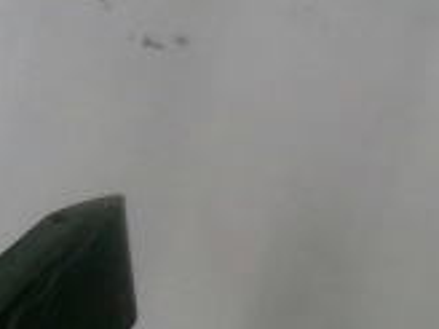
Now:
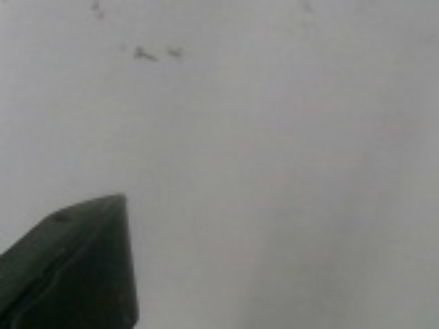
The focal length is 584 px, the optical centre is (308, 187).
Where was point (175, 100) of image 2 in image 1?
[183, 87]
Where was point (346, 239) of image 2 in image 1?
[353, 218]
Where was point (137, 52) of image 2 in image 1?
[145, 40]
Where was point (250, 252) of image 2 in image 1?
[260, 233]
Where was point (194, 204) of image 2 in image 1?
[205, 188]
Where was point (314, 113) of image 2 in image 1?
[319, 96]
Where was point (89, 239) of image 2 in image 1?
on the gripper
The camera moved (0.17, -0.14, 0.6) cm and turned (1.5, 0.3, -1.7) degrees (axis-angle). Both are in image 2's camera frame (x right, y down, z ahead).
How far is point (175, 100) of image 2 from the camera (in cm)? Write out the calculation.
Match in image 1: (183, 87)
Lens distortion: small
Without the rotation = (183, 87) rotated by (-1.5, -0.3, 1.7) degrees = (183, 99)
Parallax in x = 183 − 175 = 8 px, too small to triangulate
Depth by eye ≈ 19.6 cm
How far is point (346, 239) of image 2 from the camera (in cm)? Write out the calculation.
Match in image 1: (353, 218)
Lens distortion: small
Without the rotation = (353, 218) rotated by (-1.5, -0.3, 1.7) degrees = (349, 235)
Parallax in y = 235 − 239 = -4 px, too small to triangulate
Depth by eye ≈ 20.3 cm
